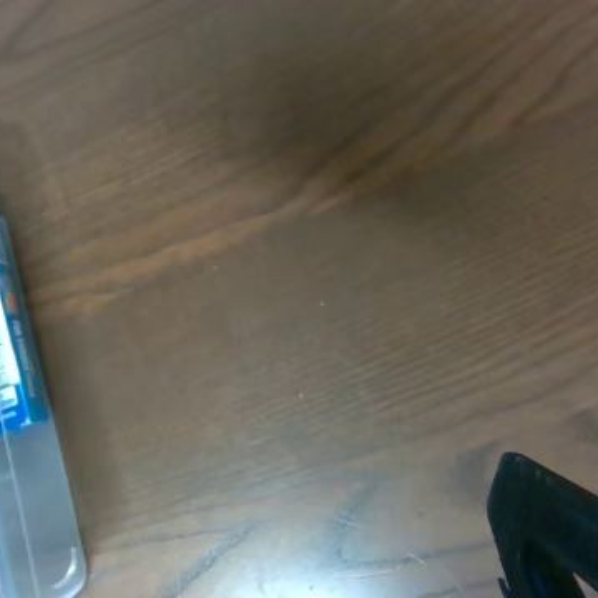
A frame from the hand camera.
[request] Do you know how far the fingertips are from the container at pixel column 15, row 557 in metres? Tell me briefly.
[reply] Distance is 0.304 m.
